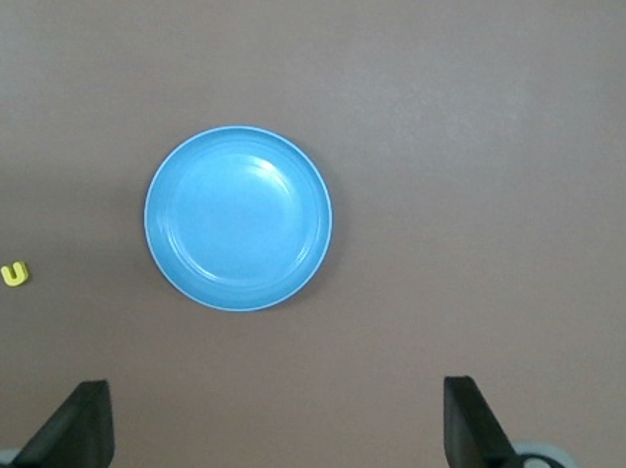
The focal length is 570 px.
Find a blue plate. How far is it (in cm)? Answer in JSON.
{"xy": [236, 204], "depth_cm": 61.2}
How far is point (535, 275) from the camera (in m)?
0.621
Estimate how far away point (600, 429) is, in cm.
63.1
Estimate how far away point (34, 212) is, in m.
0.616
